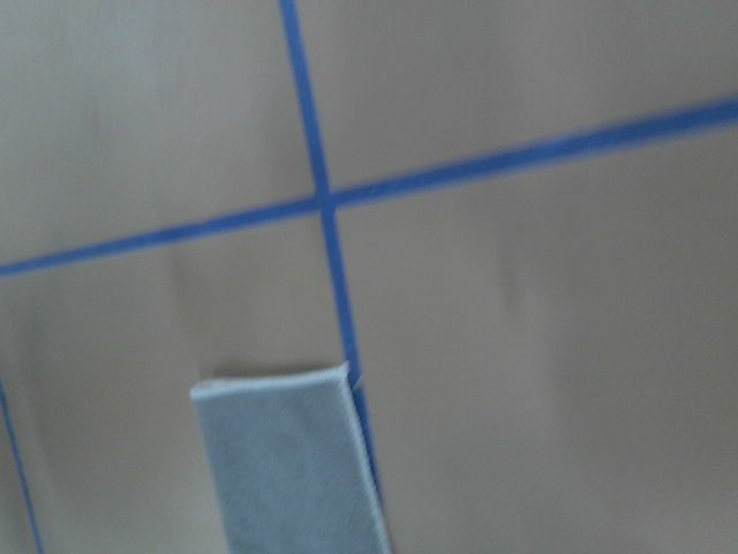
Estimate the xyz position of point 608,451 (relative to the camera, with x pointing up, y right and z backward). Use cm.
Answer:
(-9.4, 12.7, -28.3)

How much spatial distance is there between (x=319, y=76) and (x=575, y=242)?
0.572ft

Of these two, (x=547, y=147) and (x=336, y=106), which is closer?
(x=547, y=147)

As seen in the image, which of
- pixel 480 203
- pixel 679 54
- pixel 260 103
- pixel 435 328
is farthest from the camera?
pixel 260 103

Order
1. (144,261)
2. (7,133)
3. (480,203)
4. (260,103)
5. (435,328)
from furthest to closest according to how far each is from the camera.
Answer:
(7,133) > (144,261) > (260,103) > (435,328) > (480,203)

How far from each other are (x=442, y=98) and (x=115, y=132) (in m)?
0.257

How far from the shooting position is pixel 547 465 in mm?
300

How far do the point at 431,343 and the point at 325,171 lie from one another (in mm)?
122

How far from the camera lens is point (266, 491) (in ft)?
1.295

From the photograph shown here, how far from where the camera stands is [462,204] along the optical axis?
0.955 ft

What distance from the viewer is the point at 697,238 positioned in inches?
9.64

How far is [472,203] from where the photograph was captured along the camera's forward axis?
28.9 cm

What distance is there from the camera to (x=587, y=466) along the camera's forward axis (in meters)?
0.290

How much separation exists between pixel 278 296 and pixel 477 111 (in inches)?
6.87

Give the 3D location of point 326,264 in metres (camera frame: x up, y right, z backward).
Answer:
(0.006, -0.027, -0.337)

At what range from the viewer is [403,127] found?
29.8 centimetres

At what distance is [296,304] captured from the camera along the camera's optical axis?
0.353 metres

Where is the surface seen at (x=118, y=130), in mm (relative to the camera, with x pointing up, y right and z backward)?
(108, -189, -399)

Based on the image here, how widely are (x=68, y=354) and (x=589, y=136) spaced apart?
0.466 meters

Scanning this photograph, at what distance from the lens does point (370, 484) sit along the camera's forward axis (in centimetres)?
35.4

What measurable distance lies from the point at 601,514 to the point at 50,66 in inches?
19.70

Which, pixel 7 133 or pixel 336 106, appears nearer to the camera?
pixel 336 106

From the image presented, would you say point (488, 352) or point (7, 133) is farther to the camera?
point (7, 133)
